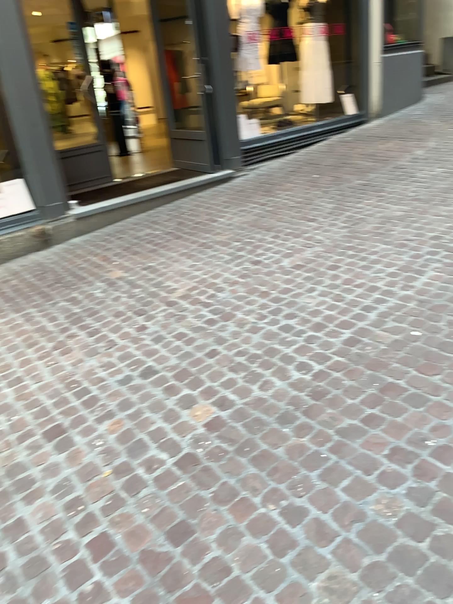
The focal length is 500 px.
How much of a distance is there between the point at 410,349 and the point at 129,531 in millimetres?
1514

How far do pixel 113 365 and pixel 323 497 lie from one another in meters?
1.46

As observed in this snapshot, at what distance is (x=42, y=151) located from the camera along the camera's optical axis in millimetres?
4539

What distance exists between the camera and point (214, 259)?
3959mm

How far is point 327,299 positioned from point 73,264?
7.90 feet

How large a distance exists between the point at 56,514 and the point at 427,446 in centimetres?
141

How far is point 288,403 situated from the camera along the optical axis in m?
2.26

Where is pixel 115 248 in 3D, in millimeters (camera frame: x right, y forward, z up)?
(-1004, 4602, 436)

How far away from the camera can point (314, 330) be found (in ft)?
9.07

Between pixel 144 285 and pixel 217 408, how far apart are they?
1.64 metres

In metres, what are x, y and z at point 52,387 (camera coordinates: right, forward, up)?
(-0.94, 2.72, -0.49)

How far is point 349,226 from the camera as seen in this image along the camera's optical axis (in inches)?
161

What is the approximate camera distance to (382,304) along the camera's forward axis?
9.45ft

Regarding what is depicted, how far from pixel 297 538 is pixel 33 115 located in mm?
4109

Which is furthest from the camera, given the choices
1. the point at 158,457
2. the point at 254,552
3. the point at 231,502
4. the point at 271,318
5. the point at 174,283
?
the point at 174,283

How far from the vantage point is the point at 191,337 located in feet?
9.65

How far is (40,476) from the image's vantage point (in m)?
2.10

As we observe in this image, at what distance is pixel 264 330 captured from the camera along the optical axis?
2.86m

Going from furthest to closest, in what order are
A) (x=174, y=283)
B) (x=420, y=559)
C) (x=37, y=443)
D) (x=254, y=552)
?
(x=174, y=283) > (x=37, y=443) > (x=254, y=552) > (x=420, y=559)

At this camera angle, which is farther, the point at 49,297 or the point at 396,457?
the point at 49,297

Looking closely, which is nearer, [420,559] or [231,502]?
[420,559]

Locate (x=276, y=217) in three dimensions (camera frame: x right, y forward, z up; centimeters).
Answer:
(46, 459, 71)

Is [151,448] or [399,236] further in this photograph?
[399,236]
